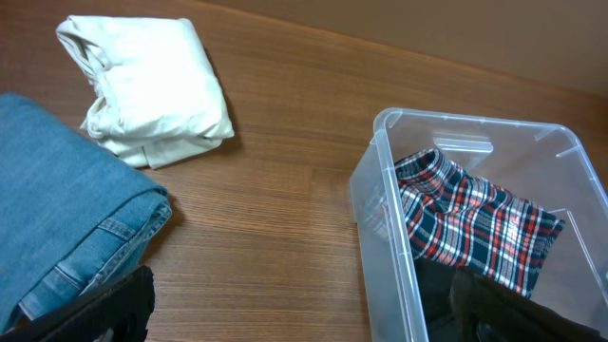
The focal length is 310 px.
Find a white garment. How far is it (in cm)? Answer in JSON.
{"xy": [157, 119], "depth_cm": 33.4}
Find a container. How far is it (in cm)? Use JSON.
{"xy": [526, 155], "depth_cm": 42.0}
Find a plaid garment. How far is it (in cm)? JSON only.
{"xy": [478, 228], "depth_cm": 37.7}
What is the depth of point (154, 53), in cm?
37.7
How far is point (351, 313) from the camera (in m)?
0.361
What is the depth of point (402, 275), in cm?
26.1
